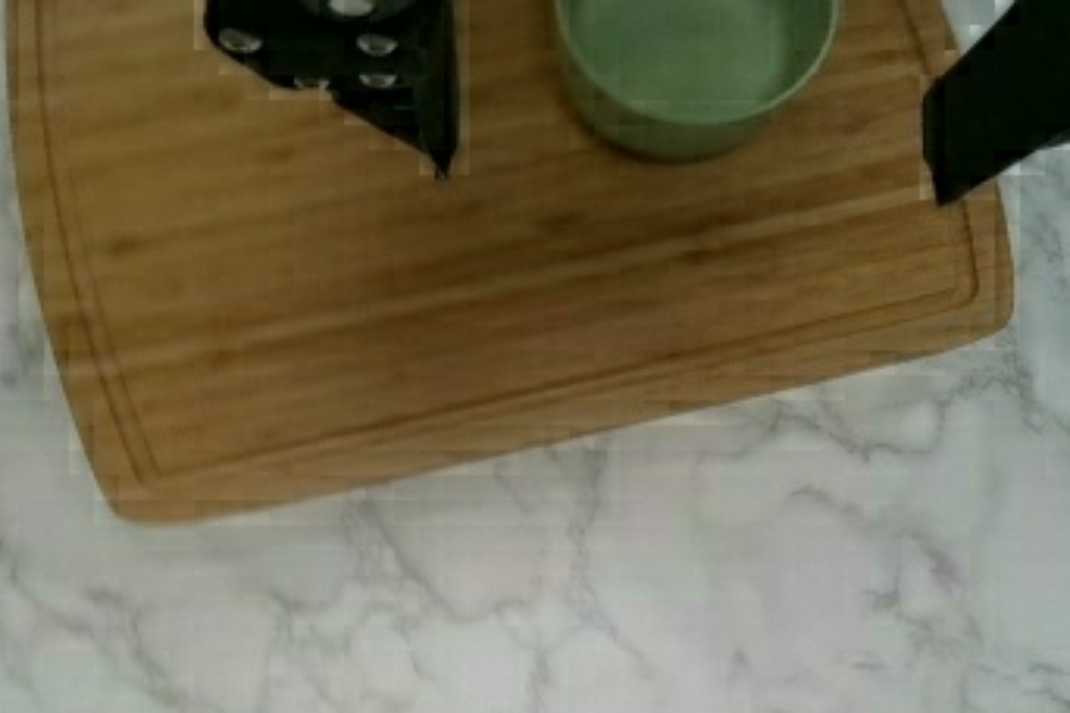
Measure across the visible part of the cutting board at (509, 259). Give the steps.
Real size ~ 42.9 cm
Edge pixels: (32, 259), (1008, 259)
Size in the image = 1008 - 32 = 976 px
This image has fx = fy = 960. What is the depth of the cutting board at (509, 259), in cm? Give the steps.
Distance from the camera = focal length * real size / size in the image = 960 * 42.9 / 976 = 42.2 cm
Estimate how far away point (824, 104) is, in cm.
44.1
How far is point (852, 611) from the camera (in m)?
0.421
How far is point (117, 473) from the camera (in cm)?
40.3
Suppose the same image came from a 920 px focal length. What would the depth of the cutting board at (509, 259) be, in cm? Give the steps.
Distance from the camera = focal length * real size / size in the image = 920 * 42.9 / 976 = 40.4 cm
